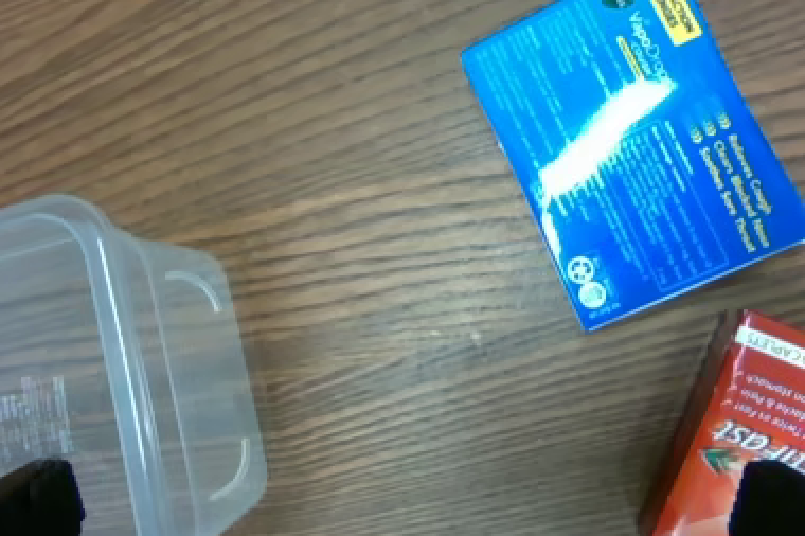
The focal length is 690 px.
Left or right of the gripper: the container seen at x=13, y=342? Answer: Left.
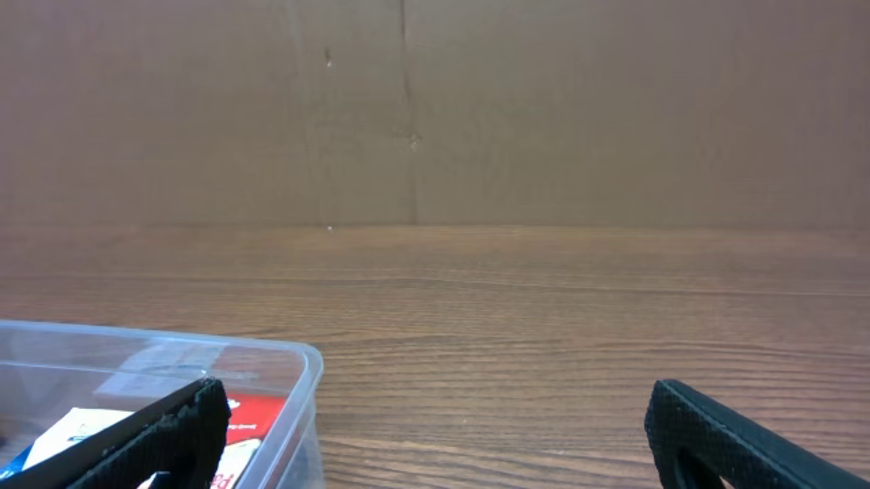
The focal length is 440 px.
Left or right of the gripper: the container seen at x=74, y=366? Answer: Left.
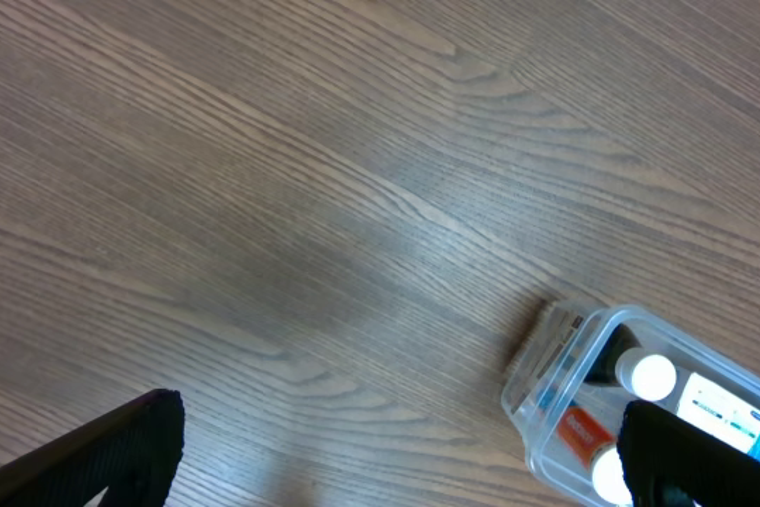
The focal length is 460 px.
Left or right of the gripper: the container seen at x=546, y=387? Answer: Right.
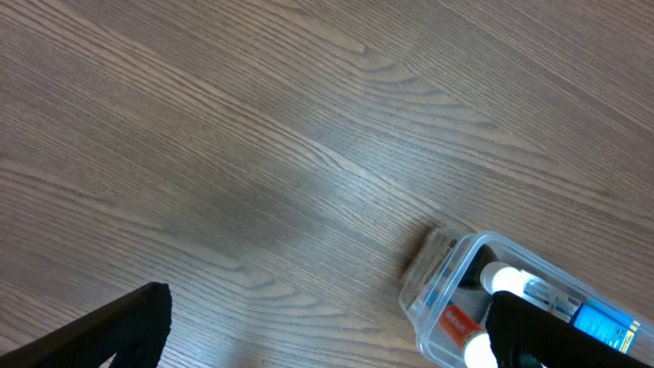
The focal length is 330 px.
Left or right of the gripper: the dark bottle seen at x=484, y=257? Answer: Right.
